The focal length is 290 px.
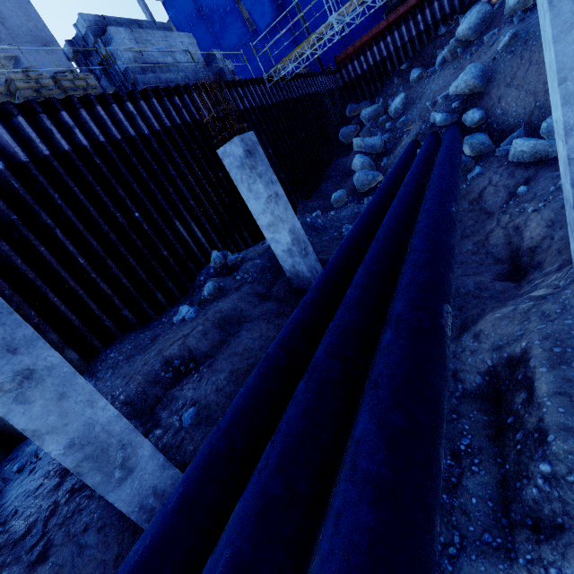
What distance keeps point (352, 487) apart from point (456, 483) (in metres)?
2.26

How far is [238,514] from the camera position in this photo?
2.17 meters

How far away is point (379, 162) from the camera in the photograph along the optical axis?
16.0 m

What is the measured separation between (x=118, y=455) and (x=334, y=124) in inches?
892

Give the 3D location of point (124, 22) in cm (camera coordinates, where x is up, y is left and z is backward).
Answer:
(966, 596, -1050)

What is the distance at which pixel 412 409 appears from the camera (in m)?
2.25

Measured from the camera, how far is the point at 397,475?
1.89 m

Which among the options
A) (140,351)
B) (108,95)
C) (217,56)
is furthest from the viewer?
(217,56)

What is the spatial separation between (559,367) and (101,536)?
596cm

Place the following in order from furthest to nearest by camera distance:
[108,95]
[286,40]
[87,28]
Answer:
[286,40] → [87,28] → [108,95]

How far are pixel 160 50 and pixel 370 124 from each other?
43.0 feet

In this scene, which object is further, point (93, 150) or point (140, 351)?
point (93, 150)

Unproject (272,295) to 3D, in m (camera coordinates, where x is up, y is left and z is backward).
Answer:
(-0.21, 0.37, -7.21)

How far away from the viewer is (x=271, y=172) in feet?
20.2

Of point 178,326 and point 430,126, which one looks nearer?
point 178,326

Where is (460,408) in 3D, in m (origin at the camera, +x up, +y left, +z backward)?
(-1.71, -2.44, -4.03)

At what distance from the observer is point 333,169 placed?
18.0 metres

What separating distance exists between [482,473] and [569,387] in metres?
1.35

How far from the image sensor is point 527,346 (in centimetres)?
378

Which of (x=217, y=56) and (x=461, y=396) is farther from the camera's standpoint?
(x=217, y=56)

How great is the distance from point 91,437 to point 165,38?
46.1 feet

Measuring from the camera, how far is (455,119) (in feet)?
40.2

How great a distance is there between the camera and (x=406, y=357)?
2.65 m
